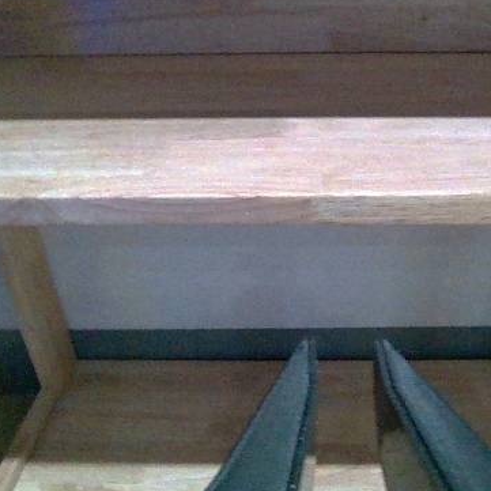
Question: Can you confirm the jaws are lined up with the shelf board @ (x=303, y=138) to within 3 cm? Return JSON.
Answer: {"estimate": false}

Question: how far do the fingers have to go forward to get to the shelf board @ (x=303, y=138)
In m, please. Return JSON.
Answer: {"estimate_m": 0.240}

